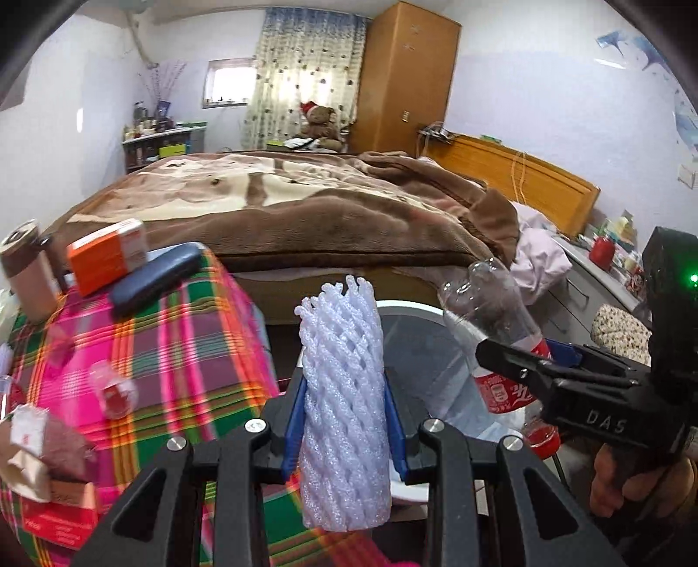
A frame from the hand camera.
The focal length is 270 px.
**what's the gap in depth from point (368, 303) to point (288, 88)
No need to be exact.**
Just about 1700 millimetres.

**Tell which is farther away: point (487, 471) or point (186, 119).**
It's point (186, 119).

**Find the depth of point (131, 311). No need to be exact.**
Roughly 245 millimetres from the viewpoint.

